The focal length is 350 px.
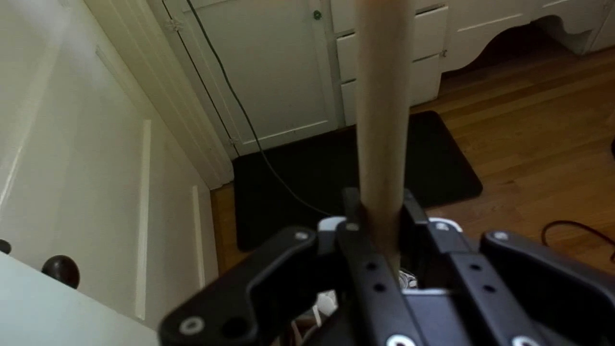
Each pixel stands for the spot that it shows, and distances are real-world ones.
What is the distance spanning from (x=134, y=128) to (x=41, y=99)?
387 millimetres

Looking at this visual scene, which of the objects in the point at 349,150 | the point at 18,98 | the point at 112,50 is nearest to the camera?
the point at 18,98

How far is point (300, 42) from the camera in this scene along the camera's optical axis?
1.31m

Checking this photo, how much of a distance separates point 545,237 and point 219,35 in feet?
4.36

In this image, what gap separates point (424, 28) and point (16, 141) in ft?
4.40

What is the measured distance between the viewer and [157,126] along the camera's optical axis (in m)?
1.20

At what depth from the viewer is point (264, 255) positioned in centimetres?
10.9

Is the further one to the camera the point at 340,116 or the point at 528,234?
the point at 340,116

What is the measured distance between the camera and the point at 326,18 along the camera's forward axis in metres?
1.26

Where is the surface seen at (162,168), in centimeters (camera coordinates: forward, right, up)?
(113.6, -47.5, 1.9)

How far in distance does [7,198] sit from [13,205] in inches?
0.48

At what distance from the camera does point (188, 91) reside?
4.208ft

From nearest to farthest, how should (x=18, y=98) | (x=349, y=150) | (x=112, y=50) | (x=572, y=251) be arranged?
1. (x=18, y=98)
2. (x=112, y=50)
3. (x=572, y=251)
4. (x=349, y=150)

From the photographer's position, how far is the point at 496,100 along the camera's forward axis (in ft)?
5.46

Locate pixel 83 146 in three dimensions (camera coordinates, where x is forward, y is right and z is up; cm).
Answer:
(73.1, -46.9, 5.8)

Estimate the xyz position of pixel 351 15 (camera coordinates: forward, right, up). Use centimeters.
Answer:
(127.5, 15.1, 57.4)

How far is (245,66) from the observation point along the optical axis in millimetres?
1327

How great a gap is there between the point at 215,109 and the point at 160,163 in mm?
401

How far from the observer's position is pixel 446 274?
0.10 meters

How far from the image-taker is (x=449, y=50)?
151.9 cm

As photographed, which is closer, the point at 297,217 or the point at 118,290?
the point at 118,290

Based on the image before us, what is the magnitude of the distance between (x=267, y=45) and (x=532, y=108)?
3.979 ft

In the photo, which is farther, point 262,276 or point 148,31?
point 148,31
